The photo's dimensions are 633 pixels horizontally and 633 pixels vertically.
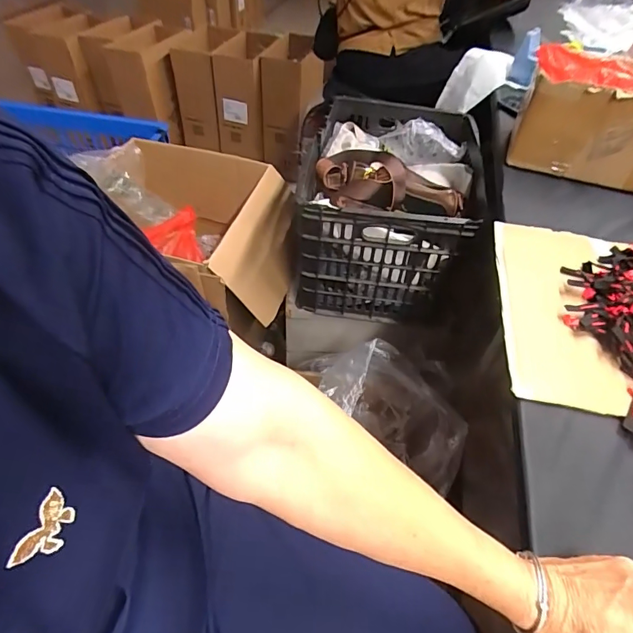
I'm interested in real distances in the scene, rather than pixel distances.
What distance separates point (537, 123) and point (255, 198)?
59.5cm

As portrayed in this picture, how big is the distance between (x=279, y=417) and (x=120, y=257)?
0.141m

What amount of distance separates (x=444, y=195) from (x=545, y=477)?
1.756 feet

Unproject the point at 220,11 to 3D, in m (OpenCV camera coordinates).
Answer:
(-0.484, -1.540, 2.152)

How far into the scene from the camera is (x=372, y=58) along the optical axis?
4.072ft

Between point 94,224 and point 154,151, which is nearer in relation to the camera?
point 94,224

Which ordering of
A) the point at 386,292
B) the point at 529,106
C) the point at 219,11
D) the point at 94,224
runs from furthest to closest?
1. the point at 219,11
2. the point at 386,292
3. the point at 529,106
4. the point at 94,224

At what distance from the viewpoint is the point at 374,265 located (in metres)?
0.829

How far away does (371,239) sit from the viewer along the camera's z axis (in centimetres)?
78.0

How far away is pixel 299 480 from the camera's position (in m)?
0.277

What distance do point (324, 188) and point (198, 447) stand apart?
0.652 m

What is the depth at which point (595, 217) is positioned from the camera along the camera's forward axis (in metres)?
0.677

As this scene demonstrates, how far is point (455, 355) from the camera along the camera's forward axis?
0.940 metres

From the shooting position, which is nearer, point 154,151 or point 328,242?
point 328,242

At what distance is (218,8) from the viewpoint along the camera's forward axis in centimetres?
217.1

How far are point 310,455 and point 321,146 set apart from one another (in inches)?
31.40

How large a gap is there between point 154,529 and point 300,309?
25.95 inches

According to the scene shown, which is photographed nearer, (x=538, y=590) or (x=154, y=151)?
(x=538, y=590)

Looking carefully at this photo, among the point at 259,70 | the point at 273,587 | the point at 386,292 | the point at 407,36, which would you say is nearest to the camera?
the point at 273,587

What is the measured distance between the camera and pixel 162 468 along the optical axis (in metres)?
0.325

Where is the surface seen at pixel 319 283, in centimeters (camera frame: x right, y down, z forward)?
(0.6, -6.8, 87.8)

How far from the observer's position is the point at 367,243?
79.0cm

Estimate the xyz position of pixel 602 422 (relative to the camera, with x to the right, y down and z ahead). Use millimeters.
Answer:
(292, 108, 441)
